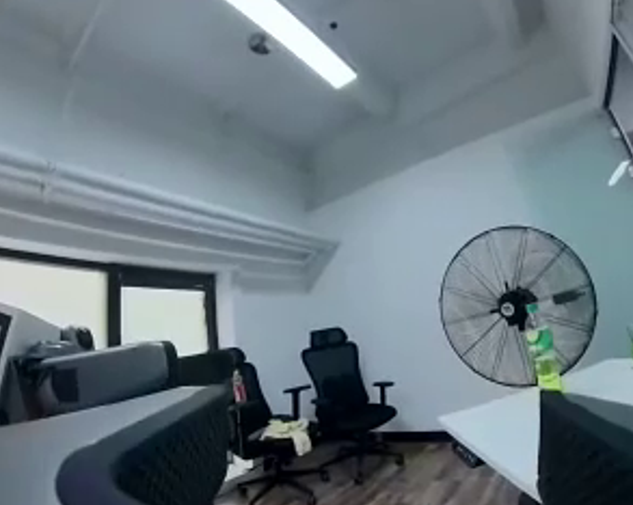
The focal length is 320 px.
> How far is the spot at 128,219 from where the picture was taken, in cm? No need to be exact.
It's roughly 229 centimetres from the lens.
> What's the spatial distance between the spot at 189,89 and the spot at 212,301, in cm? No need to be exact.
I'd say 192 centimetres.
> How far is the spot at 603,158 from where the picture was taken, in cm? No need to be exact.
Roughly 182 centimetres from the viewpoint.
